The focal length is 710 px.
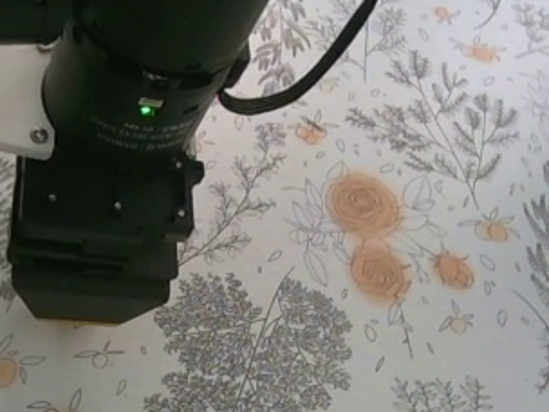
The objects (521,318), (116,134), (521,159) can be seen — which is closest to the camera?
(116,134)

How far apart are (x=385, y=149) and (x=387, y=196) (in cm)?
3.3

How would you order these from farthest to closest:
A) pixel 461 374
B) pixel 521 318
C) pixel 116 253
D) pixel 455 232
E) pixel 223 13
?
pixel 455 232 > pixel 521 318 > pixel 461 374 > pixel 116 253 > pixel 223 13

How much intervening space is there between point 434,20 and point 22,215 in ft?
1.13

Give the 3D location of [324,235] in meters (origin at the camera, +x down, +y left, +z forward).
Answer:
(0.015, -0.024, 0.367)

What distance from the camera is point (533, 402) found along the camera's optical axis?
336 mm

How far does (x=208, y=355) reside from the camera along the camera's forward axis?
0.32 m

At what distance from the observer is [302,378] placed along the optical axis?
1.047ft

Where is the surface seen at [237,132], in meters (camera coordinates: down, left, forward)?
(-0.040, 0.021, 0.396)

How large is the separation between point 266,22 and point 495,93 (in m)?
0.15

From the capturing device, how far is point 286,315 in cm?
33.6

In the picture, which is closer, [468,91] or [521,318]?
[521,318]

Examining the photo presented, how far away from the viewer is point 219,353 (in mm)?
317

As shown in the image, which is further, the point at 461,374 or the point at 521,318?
the point at 521,318

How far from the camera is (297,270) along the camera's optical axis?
35.1cm

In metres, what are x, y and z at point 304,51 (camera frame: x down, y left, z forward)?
(-0.095, -0.017, 0.445)

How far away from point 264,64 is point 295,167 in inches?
3.11

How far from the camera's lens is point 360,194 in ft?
1.27

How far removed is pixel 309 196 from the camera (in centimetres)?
38.0

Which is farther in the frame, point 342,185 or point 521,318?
point 342,185

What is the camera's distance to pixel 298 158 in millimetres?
394

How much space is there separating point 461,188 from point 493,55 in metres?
0.12

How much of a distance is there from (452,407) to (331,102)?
0.605 ft
